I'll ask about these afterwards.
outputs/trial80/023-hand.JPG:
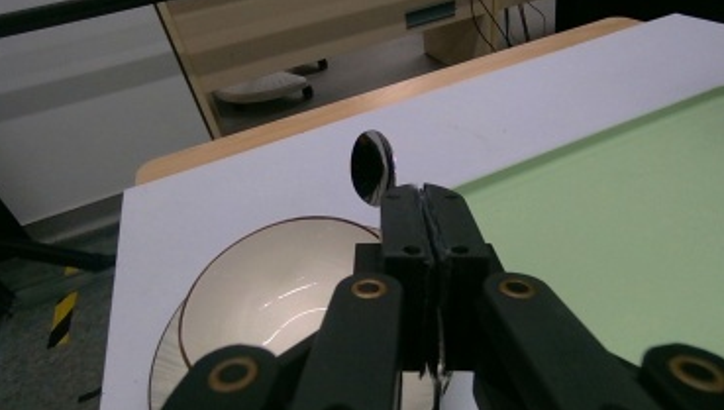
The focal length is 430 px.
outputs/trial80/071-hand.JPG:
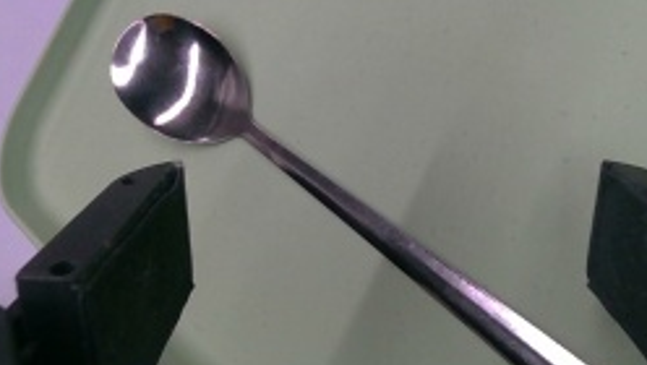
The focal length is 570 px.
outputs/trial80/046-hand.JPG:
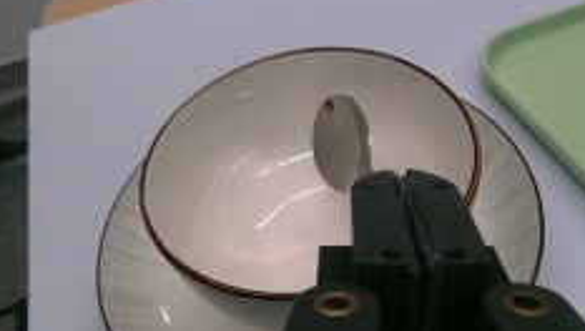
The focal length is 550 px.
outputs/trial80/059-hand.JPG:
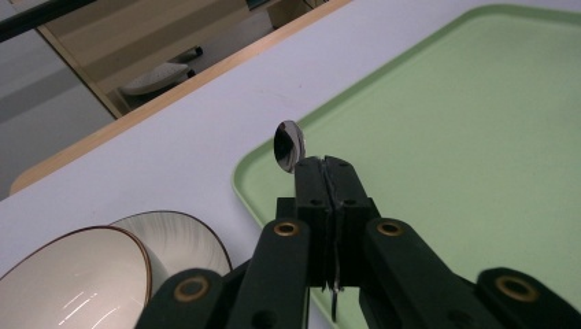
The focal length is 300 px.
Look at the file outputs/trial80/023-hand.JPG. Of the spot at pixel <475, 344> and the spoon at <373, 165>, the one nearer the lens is the spot at pixel <475, 344>.
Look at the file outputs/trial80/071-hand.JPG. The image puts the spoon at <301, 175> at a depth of 16 centimeters.
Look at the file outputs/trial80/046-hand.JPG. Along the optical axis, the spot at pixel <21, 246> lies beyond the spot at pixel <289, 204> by 91 centimeters.
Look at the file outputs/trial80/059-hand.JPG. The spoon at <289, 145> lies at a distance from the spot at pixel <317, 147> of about 8 centimeters.
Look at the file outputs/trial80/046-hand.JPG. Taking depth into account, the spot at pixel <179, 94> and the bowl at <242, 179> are 14 centimeters apart.
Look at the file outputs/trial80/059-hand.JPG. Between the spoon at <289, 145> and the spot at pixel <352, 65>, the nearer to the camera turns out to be the spoon at <289, 145>.
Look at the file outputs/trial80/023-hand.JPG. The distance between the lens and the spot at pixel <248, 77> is 145 centimeters.
